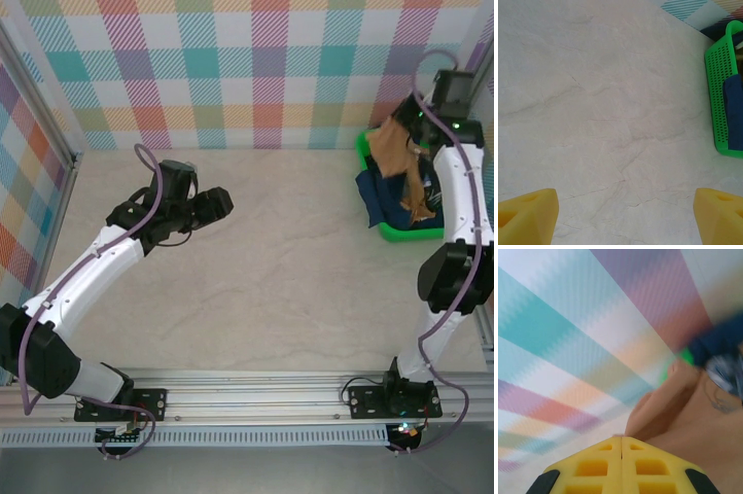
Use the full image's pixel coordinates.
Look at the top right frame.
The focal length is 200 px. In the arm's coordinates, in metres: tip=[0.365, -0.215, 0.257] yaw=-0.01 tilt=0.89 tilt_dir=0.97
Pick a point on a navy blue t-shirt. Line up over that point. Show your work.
Navy blue t-shirt: pixel (737, 113)
Where the gripper would land: (529, 182)
Offset right in the image: about 0.393 m
Offset up in the image: about 0.140 m
Image right, in the arm's axes = (cos(yaw), sin(yaw)) = (cos(-0.01), sin(-0.01)) = (1.000, -0.010)
Image up, in the arm's axes = (-sin(yaw), cos(yaw)) = (0.010, 1.000)
Move = offset right * image right + offset up * image up = 0.393 * (1.000, -0.010) + 0.140 * (0.010, 1.000) = (0.394, 0.136) m
Goal = tip + move = (0.365, -0.215) + (0.394, 0.136) = (0.759, -0.079) m
Distance to move = sqrt(0.394^2 + 0.136^2) = 0.417 m
Lined up to begin with (within 0.02 m)? 0.417 >= 0.02, so no
